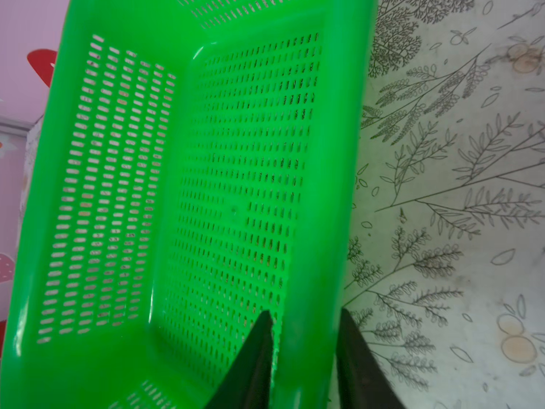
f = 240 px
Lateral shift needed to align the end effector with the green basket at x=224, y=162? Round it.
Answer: left: 3in
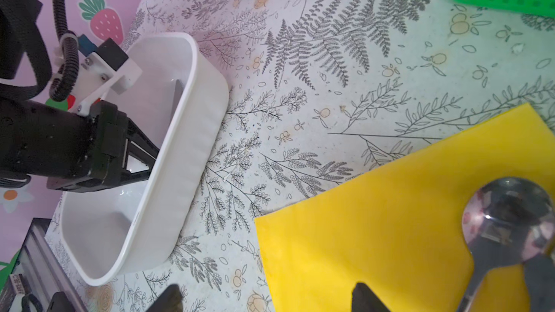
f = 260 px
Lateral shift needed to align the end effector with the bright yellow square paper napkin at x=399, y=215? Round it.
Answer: right: 4in
